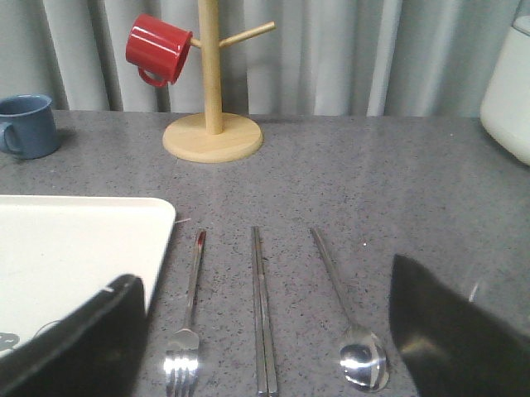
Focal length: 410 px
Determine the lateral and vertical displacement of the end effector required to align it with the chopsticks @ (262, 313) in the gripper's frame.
0.2 in to the left, 6.0 in down

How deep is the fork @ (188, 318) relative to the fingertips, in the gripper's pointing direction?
about 7.3 in

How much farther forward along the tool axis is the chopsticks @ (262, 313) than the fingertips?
about 7.6 in

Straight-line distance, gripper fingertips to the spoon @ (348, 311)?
about 10.2 in

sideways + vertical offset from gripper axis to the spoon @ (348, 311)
2.7 in to the right, 6.0 in down

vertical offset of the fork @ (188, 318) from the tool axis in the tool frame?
6.0 in down

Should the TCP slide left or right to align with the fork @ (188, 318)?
left

